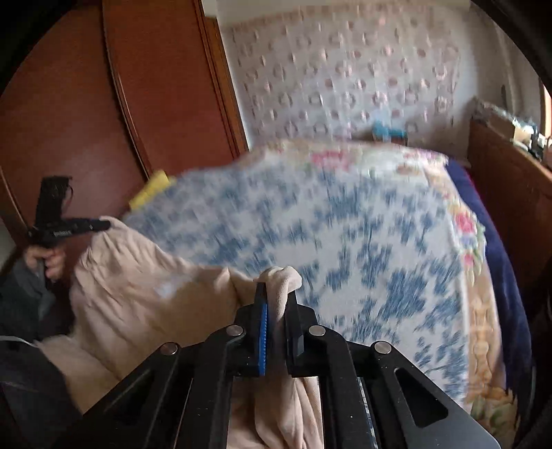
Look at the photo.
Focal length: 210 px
Which of these is closer to the viewer: the spot at 187,215 or the spot at 302,108? Answer: the spot at 187,215
Quick one: depth of the spot at 280,81? I need it in centimeters. Round it. Answer: 164 centimeters
Determine whether the spot at 188,152 or the spot at 269,68 is closer to the camera. Answer: the spot at 188,152
The spot at 203,133 closer than 200 centimeters to the lens? Answer: yep
Find the depth of the spot at 190,161. I need it in centimeters. Round it. Answer: 106 centimeters
Please determine how far apart the spot at 190,161 and the spot at 188,152 are. I need it in centimeters. Round it. Answer: 5 centimeters
how far is the spot at 187,215 from the spot at 280,81 in real life
I need it in centimeters. Round it. Answer: 193 centimeters
